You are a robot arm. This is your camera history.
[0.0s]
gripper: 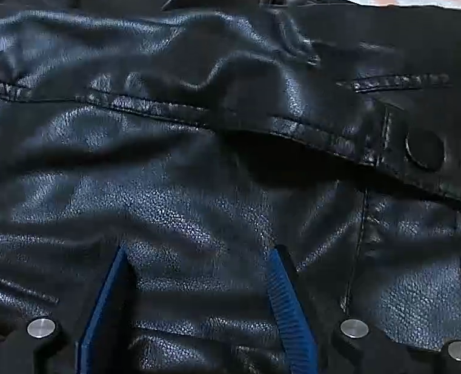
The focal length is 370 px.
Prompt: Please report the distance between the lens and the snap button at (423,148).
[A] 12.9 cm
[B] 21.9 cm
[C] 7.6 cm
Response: A

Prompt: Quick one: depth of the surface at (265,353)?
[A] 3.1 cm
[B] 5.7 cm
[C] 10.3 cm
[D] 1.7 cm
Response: C

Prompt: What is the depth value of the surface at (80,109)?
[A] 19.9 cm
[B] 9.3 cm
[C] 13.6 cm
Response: C

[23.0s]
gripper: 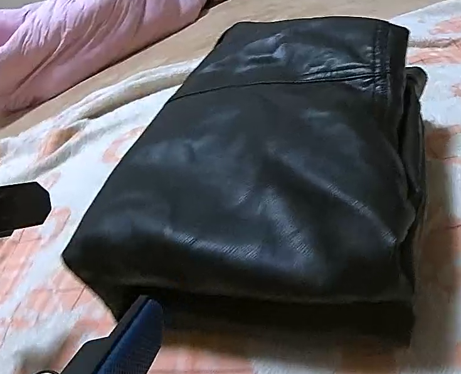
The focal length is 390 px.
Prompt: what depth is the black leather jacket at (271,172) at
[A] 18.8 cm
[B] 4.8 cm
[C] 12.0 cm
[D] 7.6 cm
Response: A

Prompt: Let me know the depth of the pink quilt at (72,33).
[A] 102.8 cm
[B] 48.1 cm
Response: A

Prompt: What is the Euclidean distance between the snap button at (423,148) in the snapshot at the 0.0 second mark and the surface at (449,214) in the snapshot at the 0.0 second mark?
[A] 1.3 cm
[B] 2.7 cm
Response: B

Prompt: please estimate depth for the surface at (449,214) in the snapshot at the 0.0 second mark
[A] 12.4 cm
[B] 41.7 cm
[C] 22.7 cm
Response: A

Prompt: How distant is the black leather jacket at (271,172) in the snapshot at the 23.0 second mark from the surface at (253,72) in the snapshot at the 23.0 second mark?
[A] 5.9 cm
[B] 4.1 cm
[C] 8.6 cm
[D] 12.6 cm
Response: D

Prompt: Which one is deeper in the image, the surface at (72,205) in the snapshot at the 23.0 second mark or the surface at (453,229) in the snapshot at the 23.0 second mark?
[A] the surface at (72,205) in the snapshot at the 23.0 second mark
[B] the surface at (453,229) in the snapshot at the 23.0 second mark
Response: A

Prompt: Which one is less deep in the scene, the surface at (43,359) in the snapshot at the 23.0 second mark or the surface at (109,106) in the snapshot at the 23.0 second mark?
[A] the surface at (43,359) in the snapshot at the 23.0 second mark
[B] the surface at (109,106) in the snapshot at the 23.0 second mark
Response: A

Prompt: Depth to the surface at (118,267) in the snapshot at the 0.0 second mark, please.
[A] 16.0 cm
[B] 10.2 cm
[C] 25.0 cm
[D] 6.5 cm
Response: B

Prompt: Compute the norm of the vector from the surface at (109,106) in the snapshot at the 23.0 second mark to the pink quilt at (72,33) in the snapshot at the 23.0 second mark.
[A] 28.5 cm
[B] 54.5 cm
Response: B

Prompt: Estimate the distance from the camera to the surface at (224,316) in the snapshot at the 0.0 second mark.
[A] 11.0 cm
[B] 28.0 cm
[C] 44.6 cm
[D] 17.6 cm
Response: A

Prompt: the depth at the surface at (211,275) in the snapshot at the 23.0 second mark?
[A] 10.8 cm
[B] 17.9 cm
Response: B

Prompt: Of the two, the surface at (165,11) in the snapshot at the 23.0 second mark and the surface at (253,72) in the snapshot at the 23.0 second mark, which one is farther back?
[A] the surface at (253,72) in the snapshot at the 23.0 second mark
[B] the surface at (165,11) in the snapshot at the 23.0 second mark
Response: B

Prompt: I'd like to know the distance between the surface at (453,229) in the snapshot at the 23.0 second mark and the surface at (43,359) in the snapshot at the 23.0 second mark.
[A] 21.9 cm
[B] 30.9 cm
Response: B

